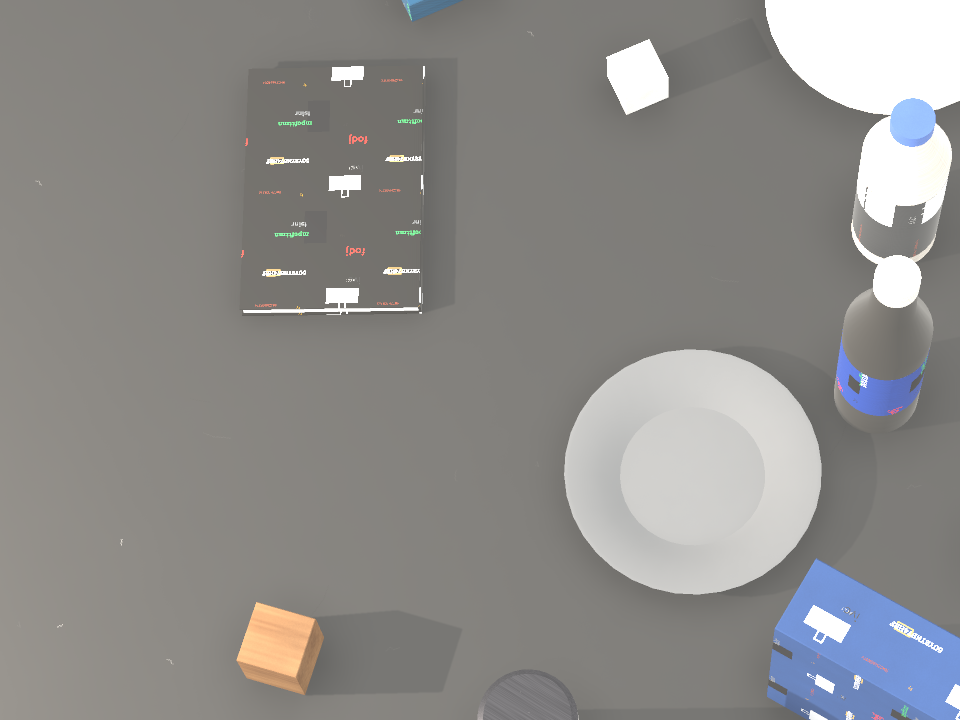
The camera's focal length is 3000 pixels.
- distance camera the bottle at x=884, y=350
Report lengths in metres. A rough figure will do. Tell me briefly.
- Along the camera's viewing axis, the bottle at x=884, y=350 is 2.0 meters out.
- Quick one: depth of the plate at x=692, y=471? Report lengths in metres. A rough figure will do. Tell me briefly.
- Seen from the camera, the plate at x=692, y=471 lies at a depth of 2.1 meters.
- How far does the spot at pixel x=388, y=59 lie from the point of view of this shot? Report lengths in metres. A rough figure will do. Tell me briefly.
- The spot at pixel x=388, y=59 has a depth from the camera of 2.3 meters.
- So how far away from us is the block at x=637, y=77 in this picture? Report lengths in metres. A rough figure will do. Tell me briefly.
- The block at x=637, y=77 has a depth from the camera of 2.2 meters.
